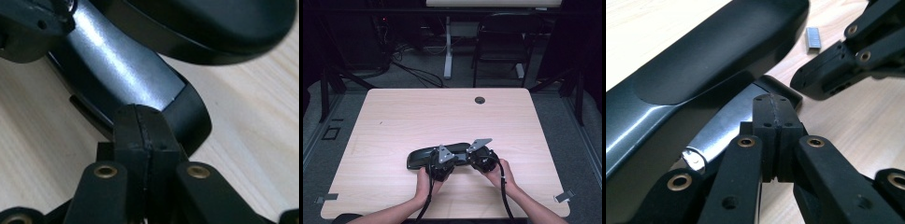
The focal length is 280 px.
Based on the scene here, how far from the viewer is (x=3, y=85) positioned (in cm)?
13.8

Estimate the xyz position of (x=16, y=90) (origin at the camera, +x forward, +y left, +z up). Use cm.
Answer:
(13.9, 7.1, 1.1)

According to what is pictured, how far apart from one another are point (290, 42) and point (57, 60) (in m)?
0.143

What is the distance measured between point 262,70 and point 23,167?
0.473ft

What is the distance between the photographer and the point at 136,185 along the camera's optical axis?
0.064 m

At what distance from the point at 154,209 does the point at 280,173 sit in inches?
4.26

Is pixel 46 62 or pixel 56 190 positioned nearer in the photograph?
pixel 56 190

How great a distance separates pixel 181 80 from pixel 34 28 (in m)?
0.083

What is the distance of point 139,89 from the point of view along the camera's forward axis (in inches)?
5.38

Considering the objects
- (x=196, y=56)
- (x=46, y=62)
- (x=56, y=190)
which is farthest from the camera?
(x=46, y=62)

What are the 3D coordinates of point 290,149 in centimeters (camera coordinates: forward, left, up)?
(15.8, -7.4, -2.0)

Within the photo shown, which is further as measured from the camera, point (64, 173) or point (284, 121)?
point (284, 121)

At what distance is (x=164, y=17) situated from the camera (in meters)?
0.061

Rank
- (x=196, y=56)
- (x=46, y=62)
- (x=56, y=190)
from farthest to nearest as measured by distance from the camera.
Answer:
(x=46, y=62) > (x=56, y=190) > (x=196, y=56)

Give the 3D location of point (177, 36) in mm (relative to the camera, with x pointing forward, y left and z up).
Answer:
(63, -6, 17)

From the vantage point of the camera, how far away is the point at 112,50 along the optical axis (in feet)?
0.466

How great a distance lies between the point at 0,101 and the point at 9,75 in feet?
0.050

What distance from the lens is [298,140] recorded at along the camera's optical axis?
0.528ft

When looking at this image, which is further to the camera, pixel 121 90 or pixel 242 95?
pixel 242 95

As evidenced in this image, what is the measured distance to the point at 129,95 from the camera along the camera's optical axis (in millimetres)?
135

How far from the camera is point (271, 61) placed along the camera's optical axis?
0.579 feet

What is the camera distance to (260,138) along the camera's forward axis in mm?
157

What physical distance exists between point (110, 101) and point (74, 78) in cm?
2.2
